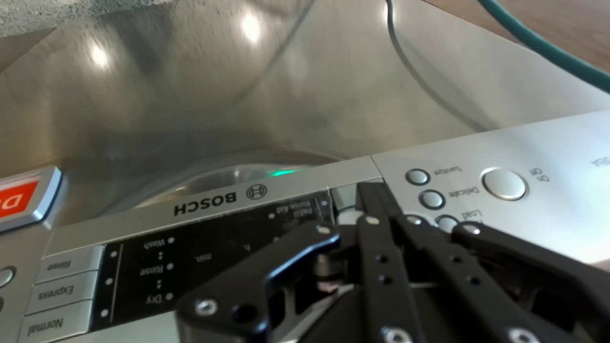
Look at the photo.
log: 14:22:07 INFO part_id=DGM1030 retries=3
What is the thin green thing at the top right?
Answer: It is a cable.
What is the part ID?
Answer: The part ID is DGM1030.
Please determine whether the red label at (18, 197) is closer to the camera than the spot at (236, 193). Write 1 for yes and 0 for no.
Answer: 0
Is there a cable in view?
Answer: Yes, at the top.
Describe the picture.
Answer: A black robot gripper reaches over silver appliance control panels with buttons and a dark display, lying on a shiny metal surface with a cable nearby.
